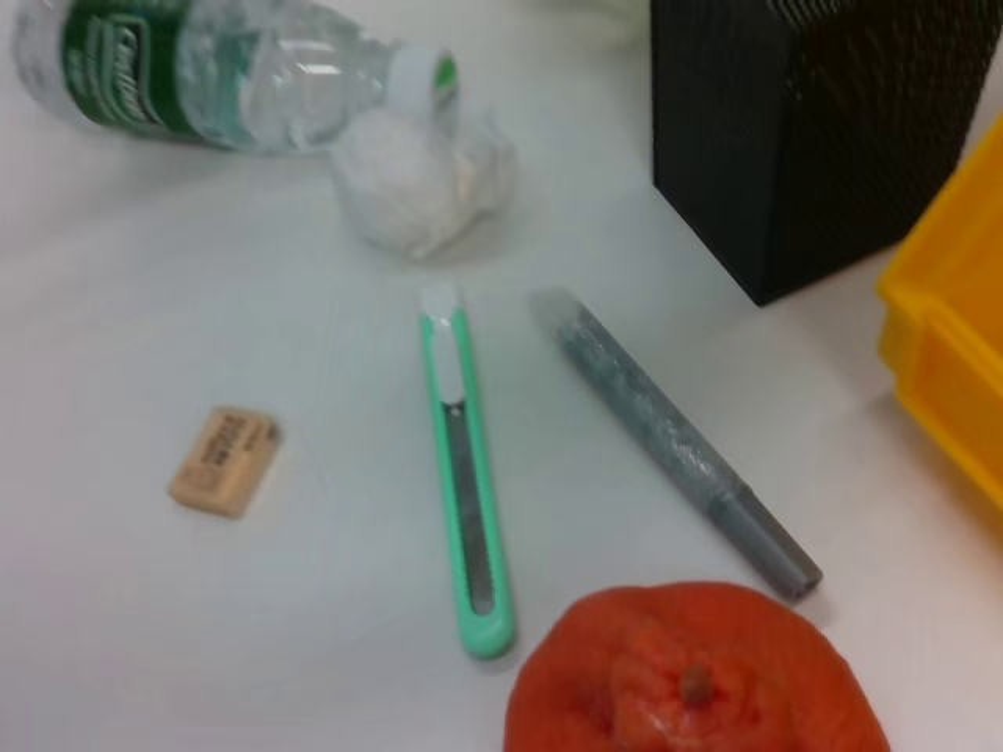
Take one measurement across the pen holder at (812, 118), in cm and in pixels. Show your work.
True size: about 9.6 cm
Edge pixels: (655, 151), (959, 151)
Size in pixels = 959 - 655 = 304 px
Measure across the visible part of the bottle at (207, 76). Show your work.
True size: about 18.1 cm
Edge pixels: (19, 76), (456, 76)
Size in pixels = 456 - 19 = 437 px
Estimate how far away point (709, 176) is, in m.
0.31
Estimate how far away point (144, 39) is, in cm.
35.9
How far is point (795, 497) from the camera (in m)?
0.28
